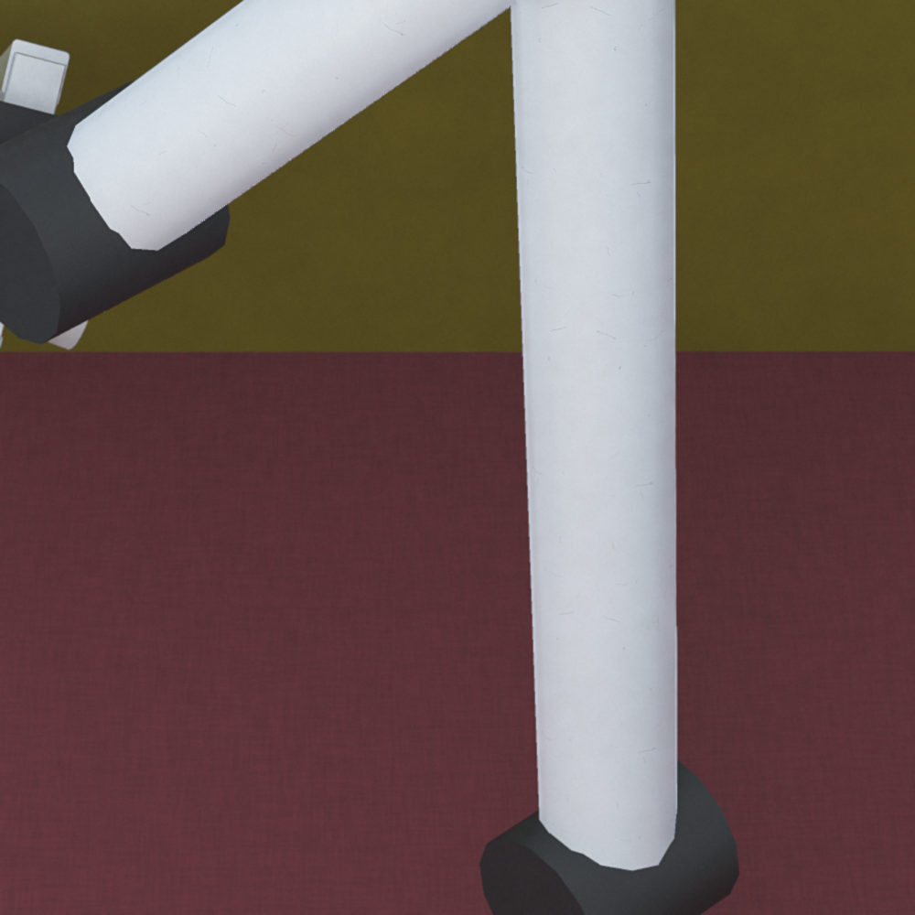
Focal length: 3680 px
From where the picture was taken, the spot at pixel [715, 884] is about one hundred twenty-nine centimetres away.
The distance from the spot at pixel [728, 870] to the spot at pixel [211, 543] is thirty-nine centimetres.
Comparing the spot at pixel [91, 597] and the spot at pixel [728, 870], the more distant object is the spot at pixel [91, 597].
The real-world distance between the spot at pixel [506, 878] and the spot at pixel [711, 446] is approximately forty-one centimetres.
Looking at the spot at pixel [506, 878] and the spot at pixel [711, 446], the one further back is the spot at pixel [711, 446].
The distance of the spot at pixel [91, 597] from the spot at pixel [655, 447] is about forty-eight centimetres.
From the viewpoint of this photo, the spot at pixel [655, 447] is one hundred fifteen centimetres away.
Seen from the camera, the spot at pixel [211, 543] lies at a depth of one hundred sixty centimetres.
